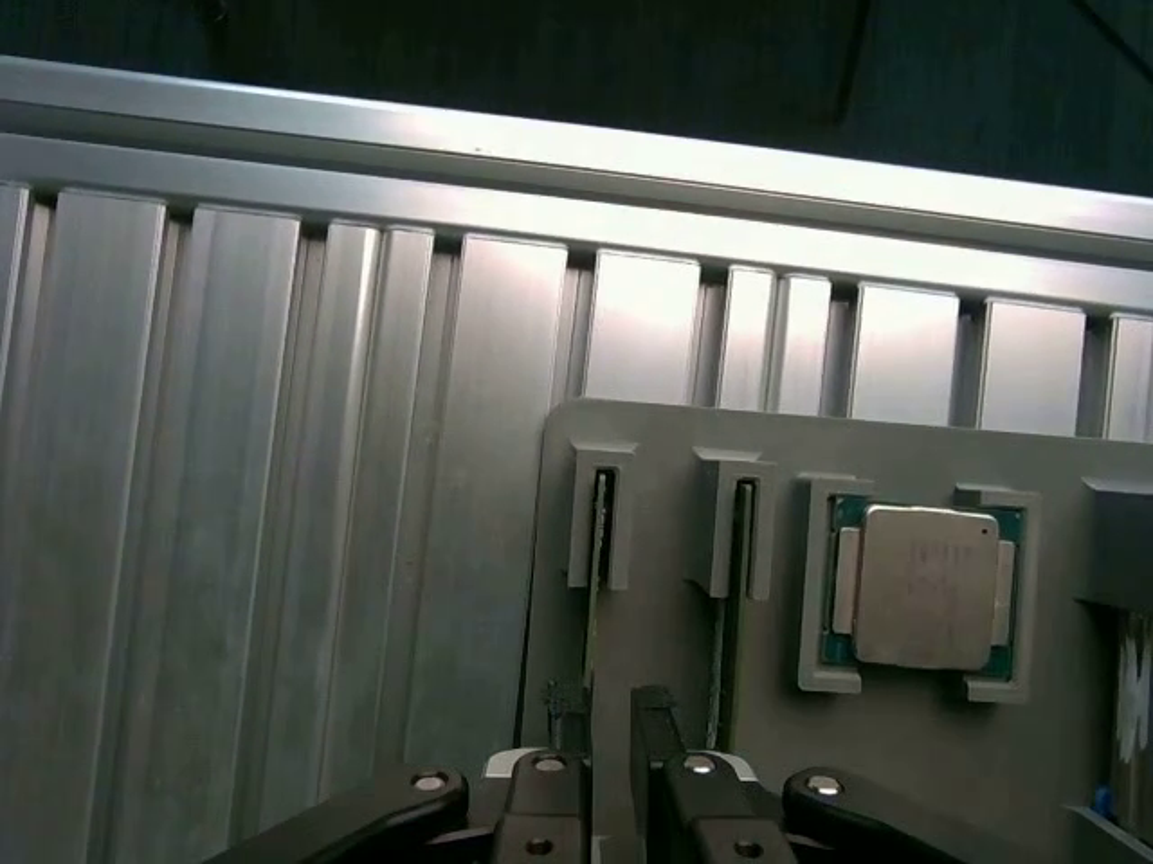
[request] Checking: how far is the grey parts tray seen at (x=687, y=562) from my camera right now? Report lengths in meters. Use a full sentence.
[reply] The estimated depth of the grey parts tray seen at (x=687, y=562) from the camera is 0.201 m.
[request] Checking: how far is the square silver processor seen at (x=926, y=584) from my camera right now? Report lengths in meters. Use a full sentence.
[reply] The estimated depth of the square silver processor seen at (x=926, y=584) from the camera is 0.189 m.
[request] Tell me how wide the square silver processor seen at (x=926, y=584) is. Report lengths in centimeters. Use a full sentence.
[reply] The real width of the square silver processor seen at (x=926, y=584) is roughly 3.8 cm.
